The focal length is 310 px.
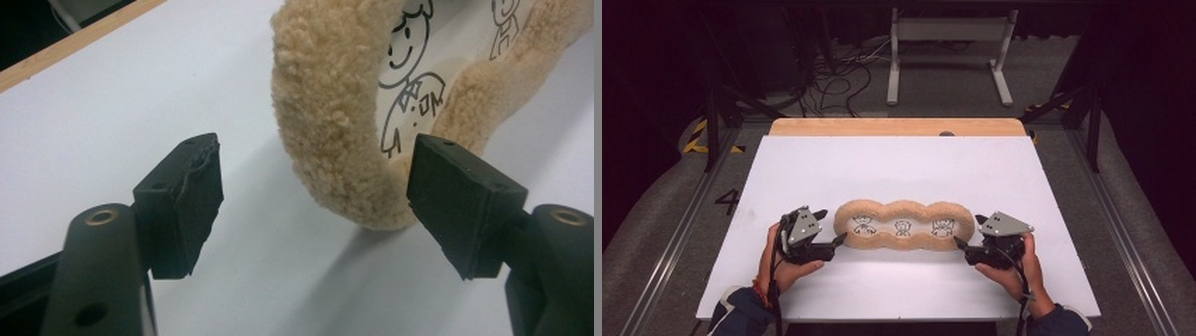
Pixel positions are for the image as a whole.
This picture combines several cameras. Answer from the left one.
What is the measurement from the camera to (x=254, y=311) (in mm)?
139

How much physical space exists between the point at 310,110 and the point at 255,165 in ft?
0.320

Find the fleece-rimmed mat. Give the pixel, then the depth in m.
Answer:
(329, 119), 0.099 m

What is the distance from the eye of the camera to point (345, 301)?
0.136 meters

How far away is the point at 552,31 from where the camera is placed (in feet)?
0.573

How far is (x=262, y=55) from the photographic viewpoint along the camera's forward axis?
0.264m

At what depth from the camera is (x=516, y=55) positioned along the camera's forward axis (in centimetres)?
17.5

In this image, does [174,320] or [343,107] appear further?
[174,320]

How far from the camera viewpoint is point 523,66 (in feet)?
0.568

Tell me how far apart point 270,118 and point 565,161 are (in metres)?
0.173

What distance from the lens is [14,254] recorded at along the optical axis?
176 mm

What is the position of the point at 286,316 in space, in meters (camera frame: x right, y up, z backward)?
(-0.005, -0.066, -0.136)

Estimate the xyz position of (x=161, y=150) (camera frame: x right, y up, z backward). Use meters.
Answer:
(-0.094, 0.012, -0.210)

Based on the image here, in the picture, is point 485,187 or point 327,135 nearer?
point 485,187

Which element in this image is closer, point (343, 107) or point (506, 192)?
point (506, 192)

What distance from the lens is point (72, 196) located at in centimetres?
19.7
